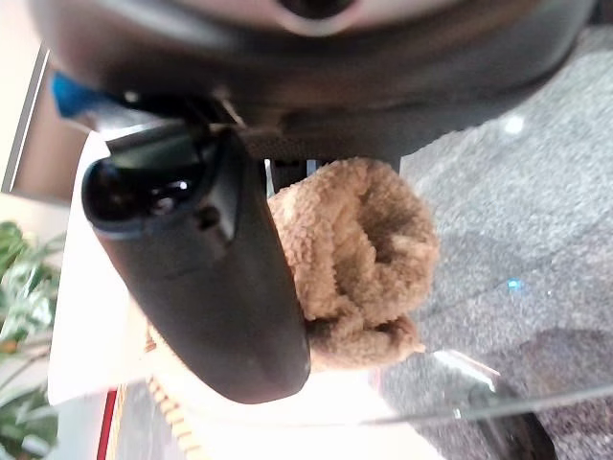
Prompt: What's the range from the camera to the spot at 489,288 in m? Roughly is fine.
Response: 0.43 m

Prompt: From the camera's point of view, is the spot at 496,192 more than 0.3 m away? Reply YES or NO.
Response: YES

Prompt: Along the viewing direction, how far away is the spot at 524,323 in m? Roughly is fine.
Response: 0.39 m

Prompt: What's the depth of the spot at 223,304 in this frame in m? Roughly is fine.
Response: 0.07 m

